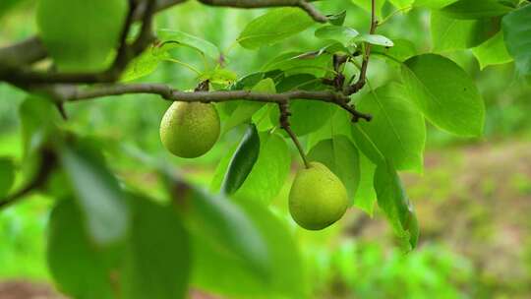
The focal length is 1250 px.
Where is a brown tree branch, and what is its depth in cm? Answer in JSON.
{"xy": [201, 95], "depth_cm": 109.0}
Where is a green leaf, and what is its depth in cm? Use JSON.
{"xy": [96, 193], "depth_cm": 77.8}
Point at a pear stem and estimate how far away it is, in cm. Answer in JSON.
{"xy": [289, 131], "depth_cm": 119.1}
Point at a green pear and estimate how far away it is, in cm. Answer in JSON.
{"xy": [317, 198], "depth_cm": 119.9}
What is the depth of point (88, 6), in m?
0.85
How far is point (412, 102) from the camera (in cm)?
137.3
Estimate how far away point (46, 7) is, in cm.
85.4
